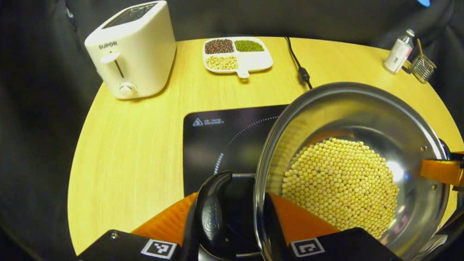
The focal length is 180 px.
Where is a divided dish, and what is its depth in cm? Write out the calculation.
Pixel: (237, 55)
Endpoints: (202, 57), (271, 57)
Size in pixels = 271 - 202 = 69 px
Real size ≈ 15.4 cm
Distance from the camera = focal length · real size / size in pixels = 180 · 15.4 / 69 = 40.2 cm
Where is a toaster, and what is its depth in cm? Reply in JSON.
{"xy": [132, 50], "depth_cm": 23.0}
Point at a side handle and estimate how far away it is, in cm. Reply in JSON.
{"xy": [213, 214], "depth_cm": 10.2}
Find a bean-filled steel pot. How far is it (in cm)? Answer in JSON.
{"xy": [353, 165], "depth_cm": 17.2}
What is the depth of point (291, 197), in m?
0.157
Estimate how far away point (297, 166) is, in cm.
17.6
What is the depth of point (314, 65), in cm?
39.8
